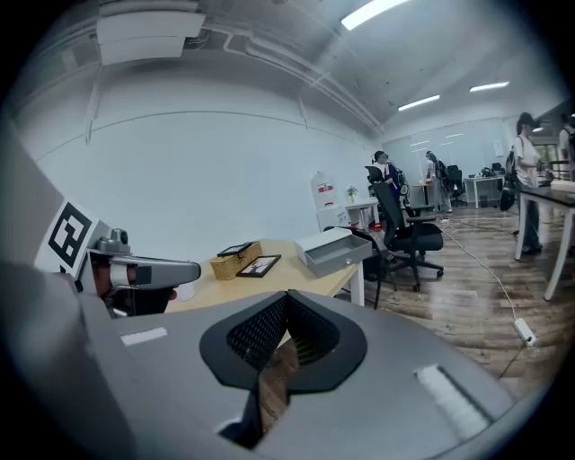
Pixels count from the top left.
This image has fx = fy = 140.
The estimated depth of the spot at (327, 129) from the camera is two hundred seventeen centimetres.
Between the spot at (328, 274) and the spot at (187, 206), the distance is one hundred nine centimetres.
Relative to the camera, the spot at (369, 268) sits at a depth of eighty-nine centimetres.
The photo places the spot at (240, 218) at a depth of one hundred nineteen centimetres.
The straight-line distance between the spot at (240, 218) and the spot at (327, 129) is two hundred thirty-one centimetres.
